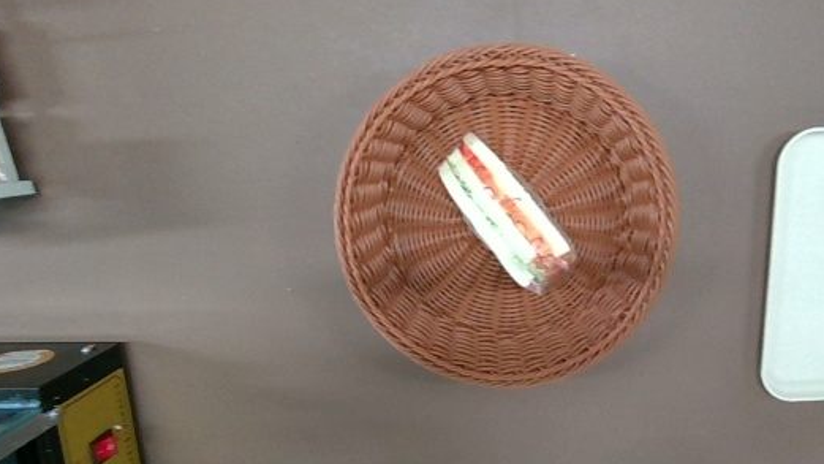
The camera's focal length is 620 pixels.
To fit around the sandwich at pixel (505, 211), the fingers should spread 0.053 metres.
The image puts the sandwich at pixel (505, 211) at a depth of 0.485 metres.
